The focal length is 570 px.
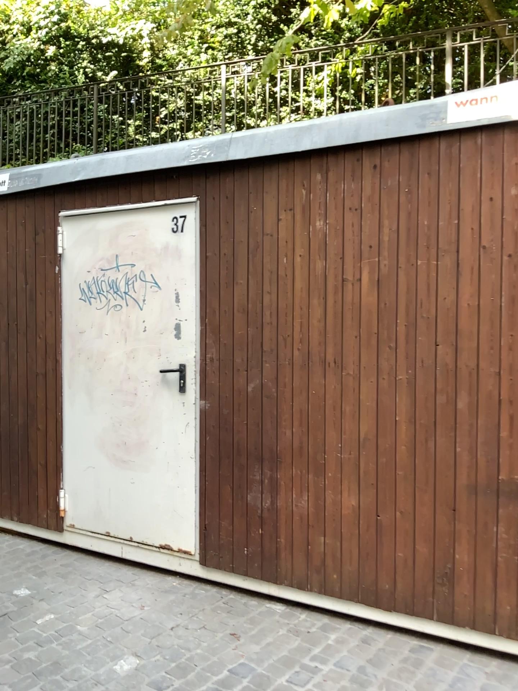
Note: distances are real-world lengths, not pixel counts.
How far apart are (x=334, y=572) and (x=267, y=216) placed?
182 cm

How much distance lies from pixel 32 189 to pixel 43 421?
152 centimetres

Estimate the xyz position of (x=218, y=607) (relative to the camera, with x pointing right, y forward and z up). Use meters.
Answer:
(-0.21, 2.94, -1.35)

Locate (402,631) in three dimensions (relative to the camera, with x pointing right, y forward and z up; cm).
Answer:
(67, 272, -137)

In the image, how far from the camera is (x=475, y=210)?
248 centimetres

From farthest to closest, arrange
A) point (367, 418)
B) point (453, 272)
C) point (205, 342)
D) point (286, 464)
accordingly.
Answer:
point (205, 342)
point (286, 464)
point (367, 418)
point (453, 272)

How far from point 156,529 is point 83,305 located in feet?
4.69

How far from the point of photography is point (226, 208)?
121 inches

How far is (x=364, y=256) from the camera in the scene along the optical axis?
8.95 feet

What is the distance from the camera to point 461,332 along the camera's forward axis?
2523 mm

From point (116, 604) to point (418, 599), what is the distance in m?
1.52

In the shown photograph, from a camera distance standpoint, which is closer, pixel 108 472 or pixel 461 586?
pixel 461 586

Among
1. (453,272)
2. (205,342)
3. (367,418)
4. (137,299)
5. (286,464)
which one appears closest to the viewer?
(453,272)

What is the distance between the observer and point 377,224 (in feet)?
8.82

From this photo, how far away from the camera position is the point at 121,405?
11.3 ft

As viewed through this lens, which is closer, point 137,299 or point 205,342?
point 205,342

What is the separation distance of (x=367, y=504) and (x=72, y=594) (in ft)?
5.45

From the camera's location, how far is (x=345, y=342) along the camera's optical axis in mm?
2781

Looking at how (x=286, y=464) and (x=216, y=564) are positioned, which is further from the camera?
(x=216, y=564)

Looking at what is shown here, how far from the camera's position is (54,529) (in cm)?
376

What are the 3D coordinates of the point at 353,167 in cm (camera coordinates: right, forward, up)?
(45, 274, 84)

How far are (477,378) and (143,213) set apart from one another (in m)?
2.04

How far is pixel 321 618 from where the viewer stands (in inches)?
112
